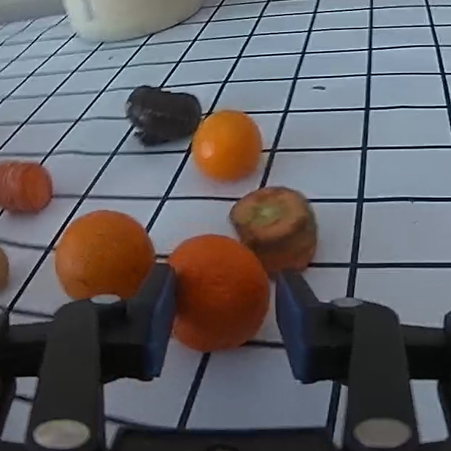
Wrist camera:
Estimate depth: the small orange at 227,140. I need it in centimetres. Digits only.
25.4
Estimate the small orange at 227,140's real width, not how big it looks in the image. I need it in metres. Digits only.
0.034
